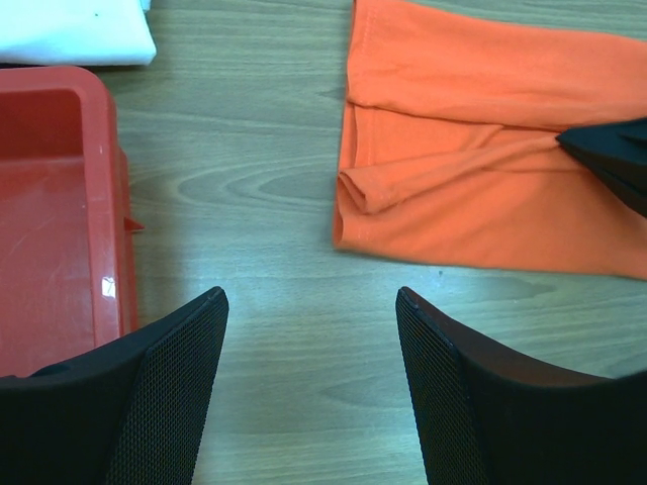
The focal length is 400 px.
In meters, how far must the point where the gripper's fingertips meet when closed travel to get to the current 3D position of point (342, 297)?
0.13

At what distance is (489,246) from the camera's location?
0.29 meters

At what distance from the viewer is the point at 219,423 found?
10.13 inches

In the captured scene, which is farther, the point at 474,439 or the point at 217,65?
the point at 217,65

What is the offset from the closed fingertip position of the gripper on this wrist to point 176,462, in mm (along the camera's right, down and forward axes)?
(-32, 37, -48)

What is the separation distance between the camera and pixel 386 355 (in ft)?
0.91

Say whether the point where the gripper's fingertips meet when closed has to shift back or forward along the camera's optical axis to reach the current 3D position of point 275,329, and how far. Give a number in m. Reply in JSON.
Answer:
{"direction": "forward", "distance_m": 0.122}

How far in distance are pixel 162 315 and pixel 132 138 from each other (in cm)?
12.7

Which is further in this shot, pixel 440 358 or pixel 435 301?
pixel 435 301

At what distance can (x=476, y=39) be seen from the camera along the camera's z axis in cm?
32.1

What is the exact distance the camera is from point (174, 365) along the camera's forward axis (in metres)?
0.10

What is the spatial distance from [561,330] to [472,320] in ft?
0.23

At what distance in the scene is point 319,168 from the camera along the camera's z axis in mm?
294

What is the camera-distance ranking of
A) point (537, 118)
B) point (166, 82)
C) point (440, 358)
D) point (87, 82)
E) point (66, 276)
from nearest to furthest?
point (440, 358) → point (87, 82) → point (66, 276) → point (166, 82) → point (537, 118)

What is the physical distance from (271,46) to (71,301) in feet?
0.76

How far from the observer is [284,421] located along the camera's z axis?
0.861 feet

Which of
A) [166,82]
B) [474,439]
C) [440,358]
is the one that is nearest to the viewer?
[474,439]

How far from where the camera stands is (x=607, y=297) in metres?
0.30

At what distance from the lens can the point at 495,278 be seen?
296mm

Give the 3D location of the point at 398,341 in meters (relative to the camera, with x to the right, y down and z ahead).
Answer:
(0.051, 0.066, 0.280)

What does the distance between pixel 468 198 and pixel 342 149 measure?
0.10m

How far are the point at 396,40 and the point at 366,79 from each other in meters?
0.04

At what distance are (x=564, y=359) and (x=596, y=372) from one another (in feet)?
0.09

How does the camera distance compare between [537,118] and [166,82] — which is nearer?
[166,82]

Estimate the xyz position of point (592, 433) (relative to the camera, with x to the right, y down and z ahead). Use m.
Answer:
(0.031, 0.021, 0.045)

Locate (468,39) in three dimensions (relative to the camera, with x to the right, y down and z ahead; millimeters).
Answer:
(116, -169, 320)

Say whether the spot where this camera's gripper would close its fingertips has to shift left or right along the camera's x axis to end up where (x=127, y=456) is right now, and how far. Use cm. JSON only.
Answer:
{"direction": "left", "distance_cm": 3.3}
